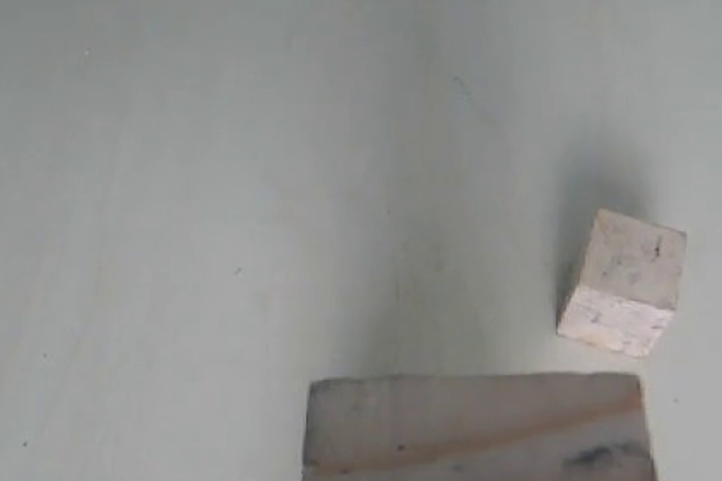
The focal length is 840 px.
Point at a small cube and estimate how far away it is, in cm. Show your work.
Pixel: (620, 305)
Edges: (608, 348), (643, 222)
Size in the image = sqrt((643 - 608)**2 + (348 - 222)**2) = 131 px
True size ~ 5.3 cm
Distance from the camera = focal length * true size / size in the image = 840 * 5.3 / 131 = 34.0 cm
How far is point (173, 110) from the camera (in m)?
0.394
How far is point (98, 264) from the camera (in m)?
0.350
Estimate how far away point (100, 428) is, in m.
0.317
